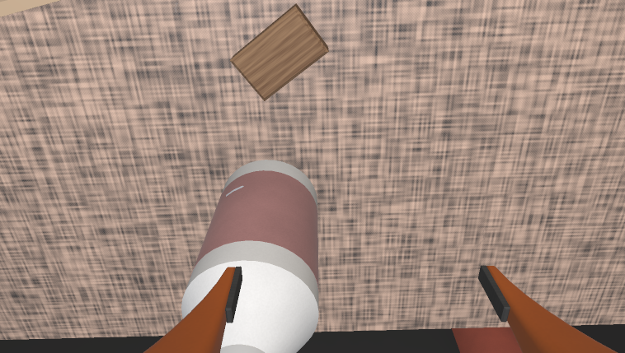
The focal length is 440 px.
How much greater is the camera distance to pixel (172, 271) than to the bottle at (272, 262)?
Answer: 127 millimetres
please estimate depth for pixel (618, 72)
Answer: 247 millimetres
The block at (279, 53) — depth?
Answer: 227 millimetres
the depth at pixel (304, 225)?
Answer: 229 millimetres
